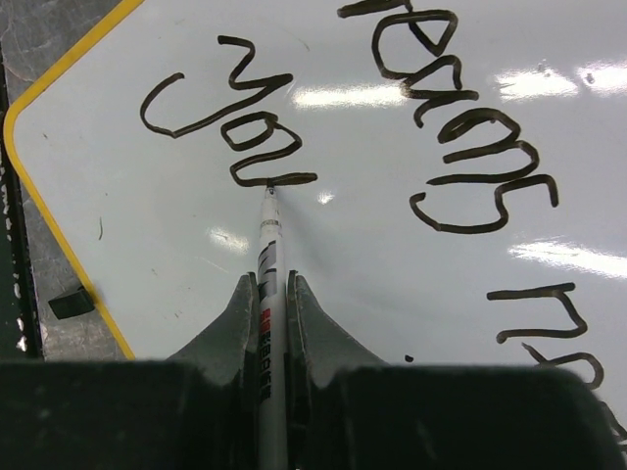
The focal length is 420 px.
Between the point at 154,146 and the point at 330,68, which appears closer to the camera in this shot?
the point at 330,68

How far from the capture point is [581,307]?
171 mm

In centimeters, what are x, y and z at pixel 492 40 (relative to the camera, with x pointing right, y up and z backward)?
(6.2, 6.7, -15.1)

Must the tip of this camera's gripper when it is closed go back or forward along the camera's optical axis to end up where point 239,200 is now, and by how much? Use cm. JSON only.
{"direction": "forward", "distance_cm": 4.7}

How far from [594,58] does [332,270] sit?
0.400ft

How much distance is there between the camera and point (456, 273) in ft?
0.589

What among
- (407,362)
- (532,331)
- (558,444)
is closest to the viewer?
(558,444)

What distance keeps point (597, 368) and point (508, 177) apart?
0.283 ft

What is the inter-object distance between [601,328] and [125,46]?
9.15 inches

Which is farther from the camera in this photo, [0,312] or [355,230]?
[0,312]

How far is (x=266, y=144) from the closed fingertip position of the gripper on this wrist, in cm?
6.7

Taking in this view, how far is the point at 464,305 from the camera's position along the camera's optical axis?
7.19 inches

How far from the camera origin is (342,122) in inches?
6.80

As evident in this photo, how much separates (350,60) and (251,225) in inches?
3.29

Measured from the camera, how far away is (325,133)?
0.176 m

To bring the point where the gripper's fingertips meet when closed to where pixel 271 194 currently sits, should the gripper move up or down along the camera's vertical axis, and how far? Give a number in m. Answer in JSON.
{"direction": "up", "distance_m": 0.035}

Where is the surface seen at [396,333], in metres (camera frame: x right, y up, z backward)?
(0.037, -0.045, -0.195)

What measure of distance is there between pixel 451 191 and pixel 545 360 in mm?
80

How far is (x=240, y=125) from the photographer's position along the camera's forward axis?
18.4cm

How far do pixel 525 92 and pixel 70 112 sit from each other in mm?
204

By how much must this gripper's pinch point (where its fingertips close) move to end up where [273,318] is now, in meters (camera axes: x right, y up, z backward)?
(0.003, -0.003, 0.047)

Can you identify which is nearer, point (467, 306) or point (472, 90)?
point (472, 90)

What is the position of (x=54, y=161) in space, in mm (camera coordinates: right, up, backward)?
(-139, 40, -217)

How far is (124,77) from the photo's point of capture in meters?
0.192

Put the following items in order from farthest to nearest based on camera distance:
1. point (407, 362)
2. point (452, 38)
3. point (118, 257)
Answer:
point (118, 257) → point (407, 362) → point (452, 38)

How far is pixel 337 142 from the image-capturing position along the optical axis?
0.577 ft

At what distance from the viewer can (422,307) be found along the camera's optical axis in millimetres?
188
